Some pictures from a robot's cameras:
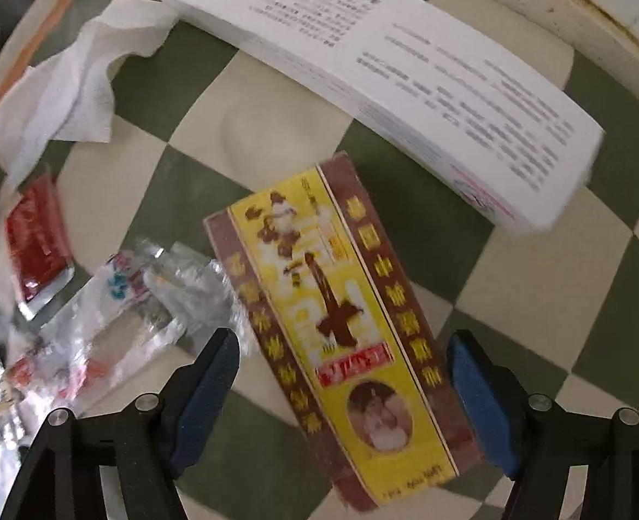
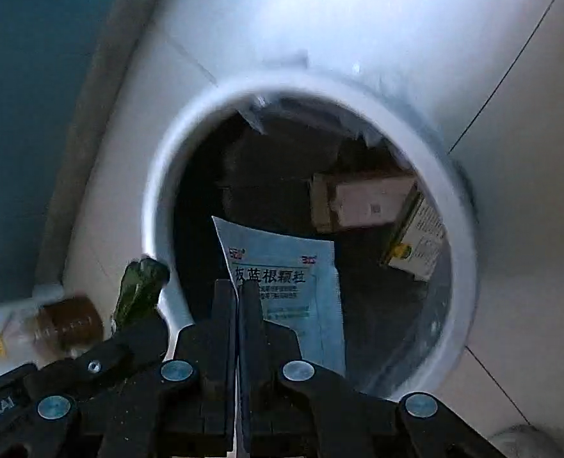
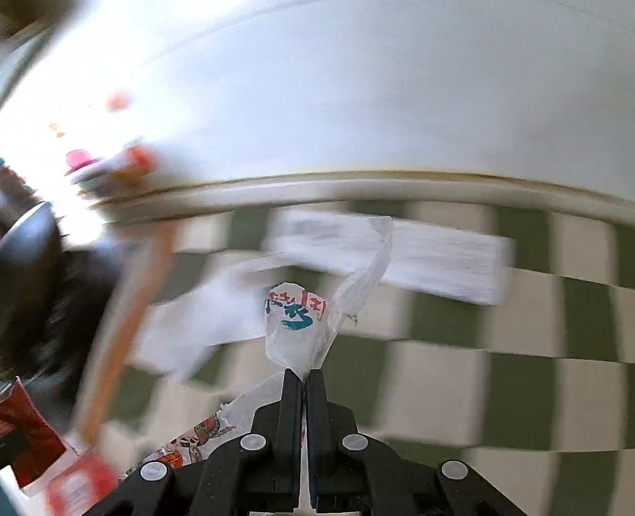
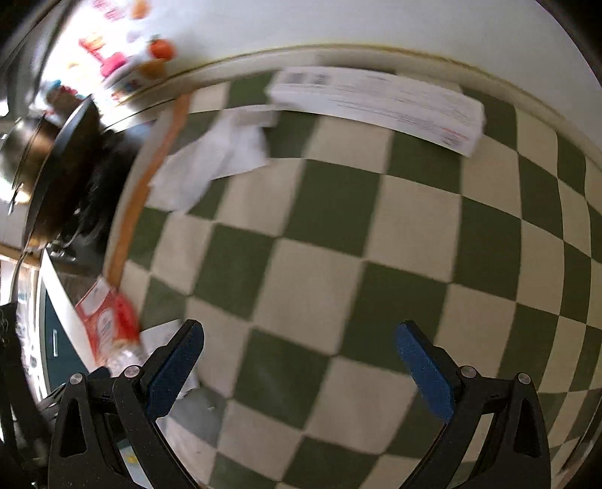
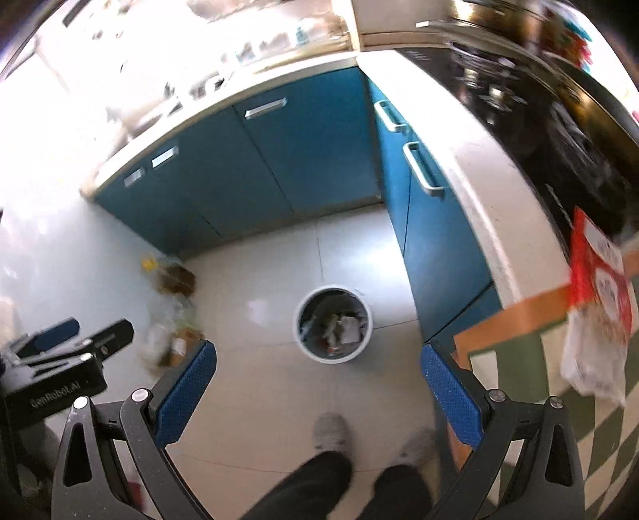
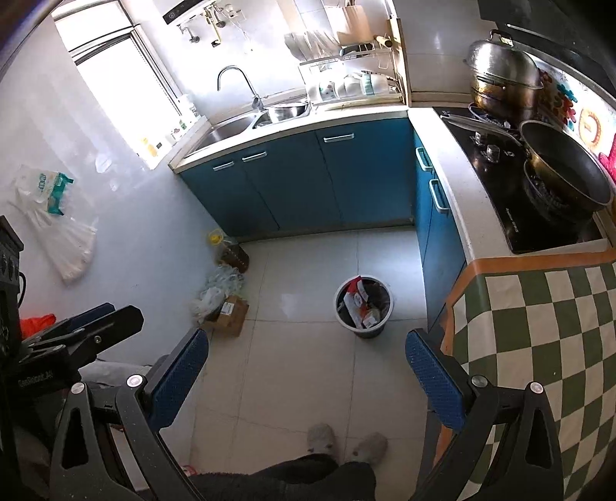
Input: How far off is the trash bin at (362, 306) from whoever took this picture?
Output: around 95.3 cm
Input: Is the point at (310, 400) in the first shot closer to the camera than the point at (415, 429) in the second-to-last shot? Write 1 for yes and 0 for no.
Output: 1
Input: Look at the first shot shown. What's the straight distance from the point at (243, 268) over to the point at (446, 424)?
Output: around 10.0 cm
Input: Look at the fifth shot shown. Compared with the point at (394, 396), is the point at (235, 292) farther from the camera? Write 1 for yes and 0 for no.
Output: 1
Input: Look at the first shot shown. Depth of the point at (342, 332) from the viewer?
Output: around 12.1 cm
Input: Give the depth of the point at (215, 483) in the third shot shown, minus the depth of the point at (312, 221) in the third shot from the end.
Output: -16.5 cm
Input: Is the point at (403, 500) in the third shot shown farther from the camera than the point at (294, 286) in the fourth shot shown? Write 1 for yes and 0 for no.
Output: 0
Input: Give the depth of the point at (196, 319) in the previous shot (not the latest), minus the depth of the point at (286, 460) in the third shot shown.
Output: 104.2 cm
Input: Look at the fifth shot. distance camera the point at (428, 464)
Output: around 61.2 cm
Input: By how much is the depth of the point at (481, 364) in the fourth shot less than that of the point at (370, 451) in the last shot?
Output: 58.6 cm
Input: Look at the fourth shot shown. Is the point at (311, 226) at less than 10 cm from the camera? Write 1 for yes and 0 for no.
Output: 0
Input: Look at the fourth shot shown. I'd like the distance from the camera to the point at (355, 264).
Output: around 20.4 cm
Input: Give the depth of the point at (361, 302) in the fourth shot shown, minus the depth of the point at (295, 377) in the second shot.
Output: 11.9 cm
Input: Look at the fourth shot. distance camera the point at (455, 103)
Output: around 14.6 cm
